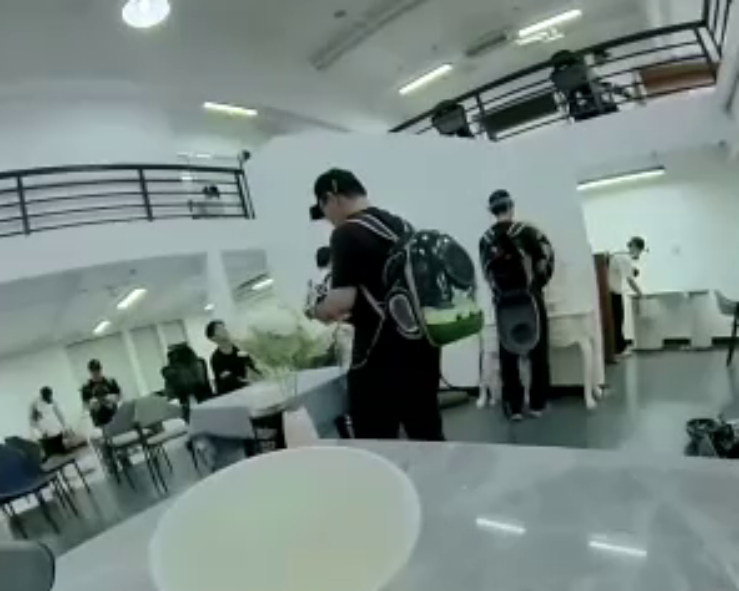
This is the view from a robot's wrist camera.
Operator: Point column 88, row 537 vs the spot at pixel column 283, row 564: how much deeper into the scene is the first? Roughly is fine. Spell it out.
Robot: six feet
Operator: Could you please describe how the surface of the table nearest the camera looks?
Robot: It is a grey, glossy surface with faint mottling and bright reflections of the ceiling lights.
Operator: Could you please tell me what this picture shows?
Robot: It shows a bright indoor room with several people, some wearing caps and backpacks, standing or working among tables and chairs, with black-railed balconies above and a pale round object on a shiny table in front.
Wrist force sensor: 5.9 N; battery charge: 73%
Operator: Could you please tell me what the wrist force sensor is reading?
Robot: The wrist force sensor is reading 5.9 N.
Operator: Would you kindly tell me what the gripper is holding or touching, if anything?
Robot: The gripper doesn't appear to be holding anything that can be clearly seen.
